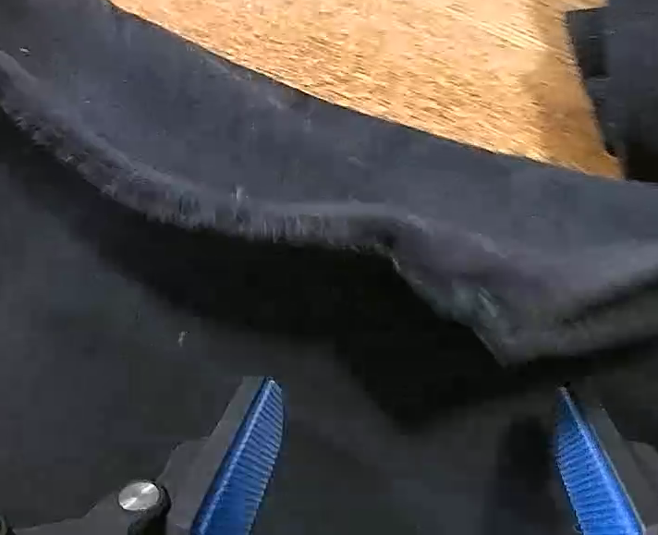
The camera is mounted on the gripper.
please estimate depth for pixel <317, 182>

About 14.3 cm

Please report the distance between the lens and pixel <282, 231>.

About 13.4 cm

what is distance of pixel <244, 147> to the camera

About 14.9 cm

Determine whether pixel <203, 450> or pixel <168, 411> is closer to the camera.

Pixel <203, 450>

Depth to pixel <0, 492>, please.

About 11.8 cm

How far from pixel <0, 492> is pixel <317, 182>?

About 11.5 cm

